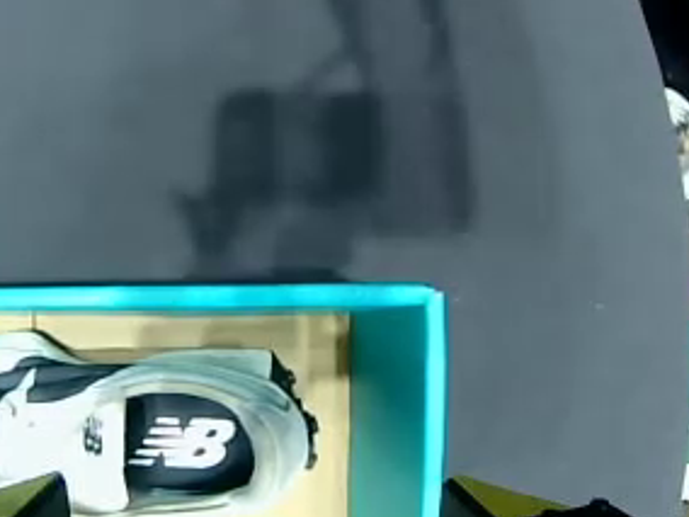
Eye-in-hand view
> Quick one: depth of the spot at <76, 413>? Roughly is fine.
approx. 8 inches
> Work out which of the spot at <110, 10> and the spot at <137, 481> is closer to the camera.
the spot at <137, 481>
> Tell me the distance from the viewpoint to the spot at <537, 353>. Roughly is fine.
approx. 15 inches
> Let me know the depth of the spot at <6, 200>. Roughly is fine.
approx. 12 inches
